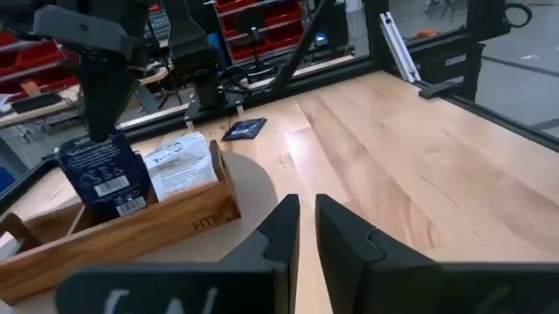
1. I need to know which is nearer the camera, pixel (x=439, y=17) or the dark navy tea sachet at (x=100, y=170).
dark navy tea sachet at (x=100, y=170)
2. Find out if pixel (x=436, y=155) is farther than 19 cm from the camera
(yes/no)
yes
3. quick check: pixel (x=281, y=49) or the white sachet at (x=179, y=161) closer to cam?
white sachet at (x=179, y=161)
